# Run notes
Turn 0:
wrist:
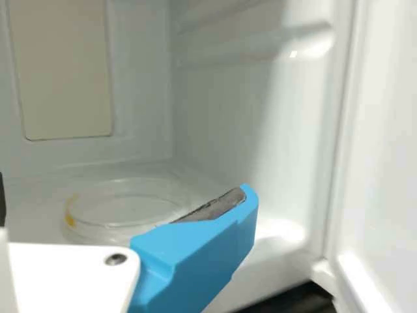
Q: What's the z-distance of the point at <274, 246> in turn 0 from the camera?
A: ~18.7 centimeters
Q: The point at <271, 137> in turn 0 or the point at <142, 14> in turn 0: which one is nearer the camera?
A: the point at <271, 137> in turn 0
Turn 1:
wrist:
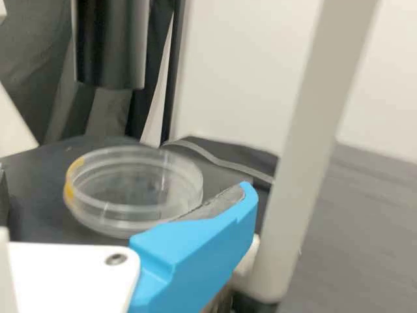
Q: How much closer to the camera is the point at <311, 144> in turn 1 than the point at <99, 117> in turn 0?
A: 22.5 centimeters
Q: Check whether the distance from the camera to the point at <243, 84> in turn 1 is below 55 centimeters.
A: no
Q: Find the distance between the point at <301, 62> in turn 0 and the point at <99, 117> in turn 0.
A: ~26.4 centimeters
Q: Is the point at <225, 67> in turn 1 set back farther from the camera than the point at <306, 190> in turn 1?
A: yes
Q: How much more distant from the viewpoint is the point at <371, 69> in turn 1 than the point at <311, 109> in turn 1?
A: ~64.5 centimeters
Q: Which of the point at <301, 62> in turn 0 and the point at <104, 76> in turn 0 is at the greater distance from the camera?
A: the point at <104, 76> in turn 0
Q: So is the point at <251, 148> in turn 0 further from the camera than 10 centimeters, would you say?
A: yes
